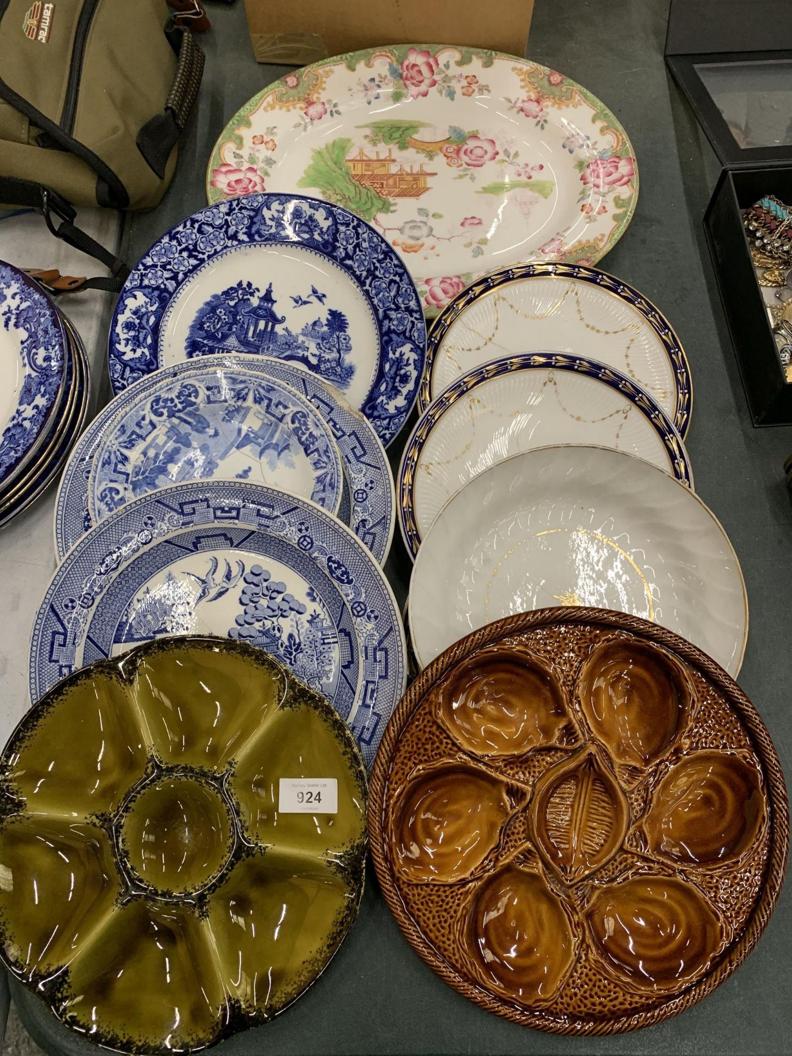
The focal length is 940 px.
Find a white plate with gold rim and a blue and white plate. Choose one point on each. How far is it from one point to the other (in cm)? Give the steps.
White plate with gold rim: pixel (577, 553), depth ~ 67.2 cm
Blue and white plate: pixel (232, 594), depth ~ 64.0 cm
Offset in the image plane ~ 24.2 cm
Depth offset = 67.2 - 64.0 = 3.2 cm
Straight-line distance = sqrt(offset in the image plane**2 + depth offset**2) = sqrt(24.2**2 + 3.2**2) = 24.4 cm
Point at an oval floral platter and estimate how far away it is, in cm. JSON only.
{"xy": [441, 158], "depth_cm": 88.0}
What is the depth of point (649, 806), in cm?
53.2
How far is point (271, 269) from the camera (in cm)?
76.3
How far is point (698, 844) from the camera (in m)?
0.53
